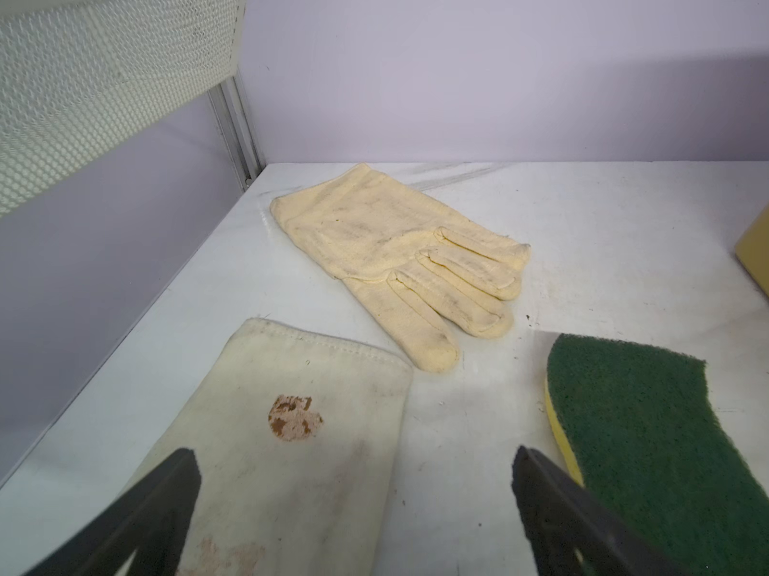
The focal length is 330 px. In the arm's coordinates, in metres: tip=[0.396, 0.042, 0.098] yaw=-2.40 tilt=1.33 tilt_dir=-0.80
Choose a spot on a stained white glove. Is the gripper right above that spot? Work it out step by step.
Stained white glove: at (304, 448)
Spot straight below the gripper: (379, 542)
Gap right in the picture ≈ -0.038 m
Gap up in the picture ≈ 0.039 m
Picture right, in the arm's axes = (cos(yaw), sin(yaw)) = (cos(-2.40), sin(-2.40)) = (-0.737, -0.675)
Picture up, in the arm's axes = (-sin(yaw), cos(yaw)) = (0.675, -0.737)
Move = gap right · picture right + gap up · picture up = -0.038 · (-0.737, -0.675) + 0.039 · (0.675, -0.737) = (0.054, -0.003) m
Target = tip + move = (0.396, 0.042) + (0.054, -0.003) = (0.450, 0.039) m
Length of the move = √(0.054² + (-0.003)²) = 0.054 m
Lined up (within 0.02 m)? 0.054 ≥ 0.02, so no
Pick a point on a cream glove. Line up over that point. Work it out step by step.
Cream glove: at (394, 249)
Spot straight below the gripper: (379, 542)
Gap right in the picture ≈ 0.024 m
Gap up in the picture ≈ 0.190 m
Picture right, in the arm's axes = (cos(yaw), sin(yaw)) = (cos(-2.40), sin(-2.40)) = (-0.737, -0.675)
Picture up, in the arm's axes = (-sin(yaw), cos(yaw)) = (0.675, -0.737)
Move = gap right · picture right + gap up · picture up = 0.024 · (-0.737, -0.675) + 0.190 · (0.675, -0.737) = (0.111, -0.156) m
Target = tip + move = (0.396, 0.042) + (0.111, -0.156) = (0.507, -0.114) m
Length of the move = √(0.111² + (-0.156)²) = 0.191 m
Lined up before the move (within 0.02 m)? 0.191 ≥ 0.02, so no
